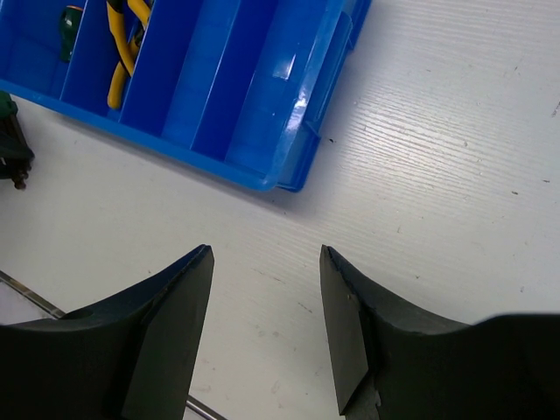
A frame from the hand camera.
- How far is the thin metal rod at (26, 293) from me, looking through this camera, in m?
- Close to 0.445 m.
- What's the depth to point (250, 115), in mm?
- Depth: 332 mm.
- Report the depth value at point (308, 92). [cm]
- Looks like 23.1 cm.
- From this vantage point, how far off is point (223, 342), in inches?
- Point (223, 342) sits about 13.7 in away.
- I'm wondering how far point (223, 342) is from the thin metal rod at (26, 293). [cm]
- Close to 29.3 cm.
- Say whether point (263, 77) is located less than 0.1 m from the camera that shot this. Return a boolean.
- False
